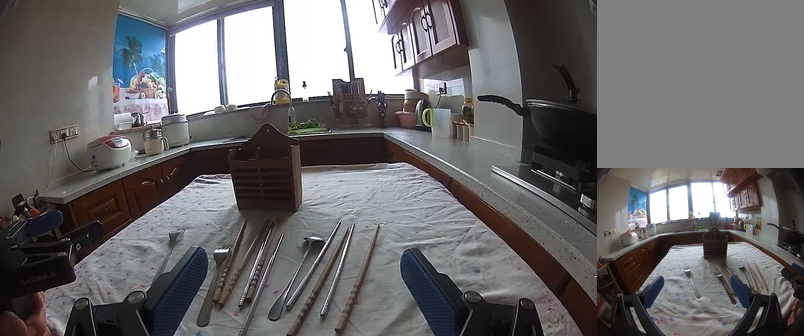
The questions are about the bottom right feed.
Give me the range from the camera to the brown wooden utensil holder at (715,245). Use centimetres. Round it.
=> Close to 45 cm.
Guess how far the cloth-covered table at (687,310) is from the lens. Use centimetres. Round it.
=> It's 18 cm away.
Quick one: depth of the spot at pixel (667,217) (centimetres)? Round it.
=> Its depth is about 207 cm.
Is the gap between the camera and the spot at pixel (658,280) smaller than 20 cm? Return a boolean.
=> True
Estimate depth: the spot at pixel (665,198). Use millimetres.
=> The camera is 1852 mm from the spot at pixel (665,198).
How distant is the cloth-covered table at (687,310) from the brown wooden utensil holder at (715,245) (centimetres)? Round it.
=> Straight line: 36 cm.
